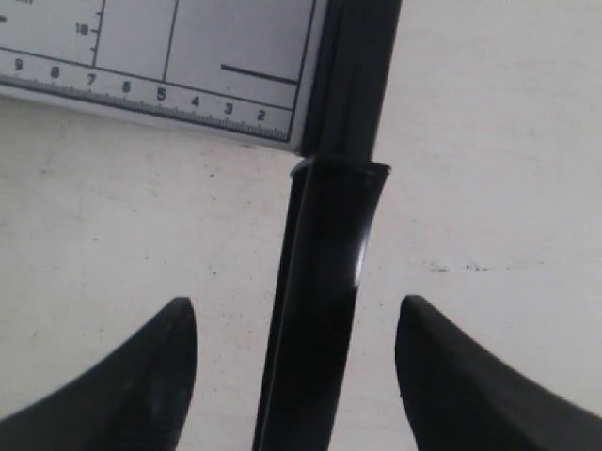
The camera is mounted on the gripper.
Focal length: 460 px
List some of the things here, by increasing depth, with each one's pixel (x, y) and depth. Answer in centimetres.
black plastic handle: [333, 204]; 9.6 cm
white measuring ruler board: [234, 69]; 14.1 cm

